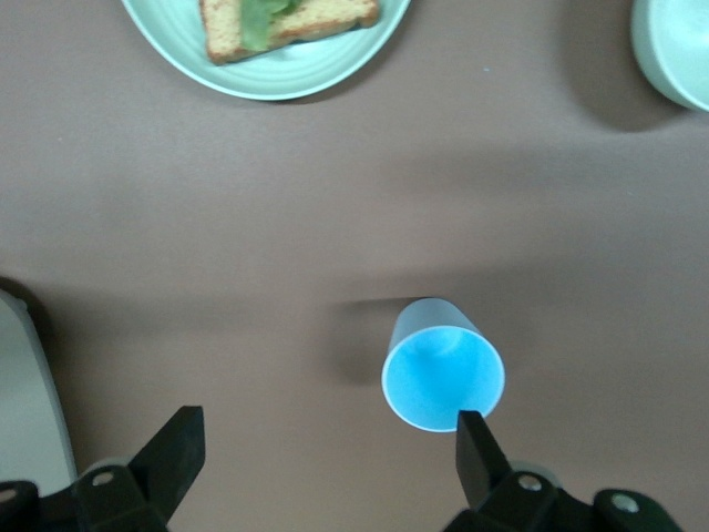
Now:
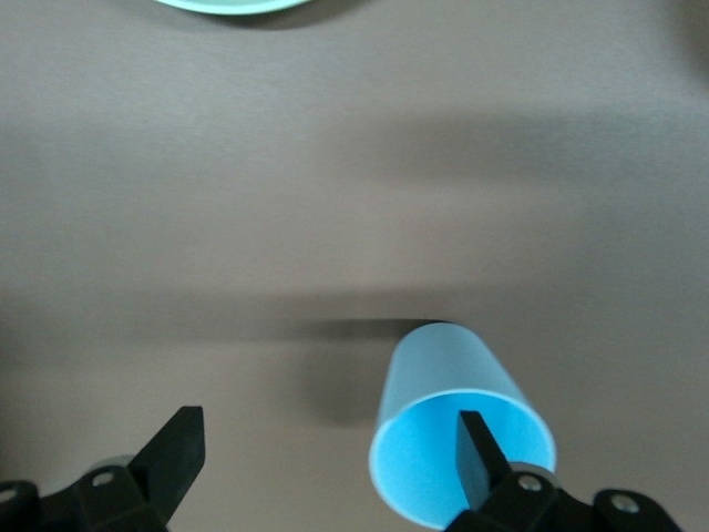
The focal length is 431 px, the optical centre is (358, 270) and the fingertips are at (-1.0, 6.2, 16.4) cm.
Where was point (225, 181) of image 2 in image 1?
[270, 205]
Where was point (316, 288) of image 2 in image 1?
[337, 279]
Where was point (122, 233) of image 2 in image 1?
[197, 246]
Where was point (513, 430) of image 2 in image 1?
[479, 365]
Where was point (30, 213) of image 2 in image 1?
[132, 236]
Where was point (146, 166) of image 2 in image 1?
[215, 199]
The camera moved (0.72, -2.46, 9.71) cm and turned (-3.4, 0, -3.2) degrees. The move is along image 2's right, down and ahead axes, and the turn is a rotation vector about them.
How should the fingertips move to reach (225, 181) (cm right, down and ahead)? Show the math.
Match in image 1: (270, 205)
Lens distortion: small
Without the rotation = (270, 205) rotated by (3.4, 0, 3.2) degrees = (274, 174)
Parallax in x = 274 − 225 = 49 px
Pixels from centre = 274 − 358 = -84 px
Depth = (focal length × move right − pixels from centre × move ahead) ÷ parallax = (431 × 0.72 − (-84) × 9.71) ÷ 49 = (310.32 − (-815.64)) ÷ 49 = 1125.96 ÷ 49 = 23.0 cm
Right of the camera = (x − centre x) × depth ÷ focal length = (225 − 358) × 23.0 ÷ 431 = -7.1 cm
Down from the camera = (y − centre y) × depth ÷ focal length = (181 − 270) × 23.0 ÷ 431 = -4.7 cm
From the fingertips = (right, down, depth) − fingertips = (-7.1, -4.7, 23.0) − (-1.0, 6.2, 16.4) = (-6.1, -10.9, 6.6) cm
Between the fingers? no
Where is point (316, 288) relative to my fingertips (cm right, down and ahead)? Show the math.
Match in image 1: (337, 279)
Lens distortion: small
Without the rotation = (337, 279) rotated by (3.4, 0, 3.2) degrees = (337, 252)
Parallax in y = 252 − 288 = -36 px
Pixels from centre = 252 − 270 = -18 px
Depth = (focal length × move down − pixels from centre × move ahead) ÷ parallax = (431 × (-2.46) − (-18) × 9.71) ÷ (-36) = (-1060.26 − (-174.78)) ÷ (-36) = -885.48 ÷ (-36) = 24.6 cm
Right of the camera = (x − centre x) × depth ÷ focal length = (316 − 358) × 24.6 ÷ 431 = -2.4 cm
Down from the camera = (y − centre y) × depth ÷ focal length = (288 − 270) × 24.6 ÷ 431 = 1.0 cm
From the fingertips = (right, down, depth) − fingertips = (-2.4, 1.0, 24.6) − (-1.0, 6.2, 16.4) = (-1.4, -5.2, 8.2) cm
Between the fingers? no
